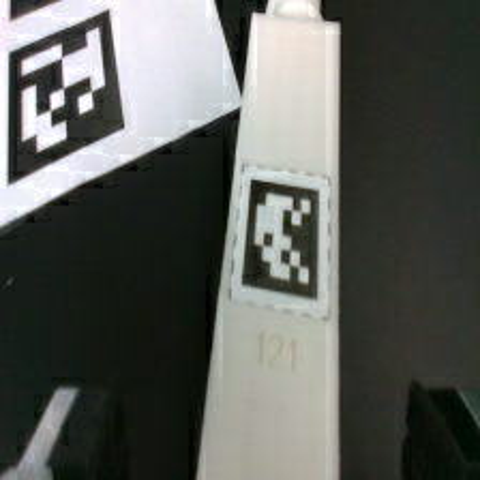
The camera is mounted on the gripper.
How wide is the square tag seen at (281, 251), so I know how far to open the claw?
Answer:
2.5 centimeters
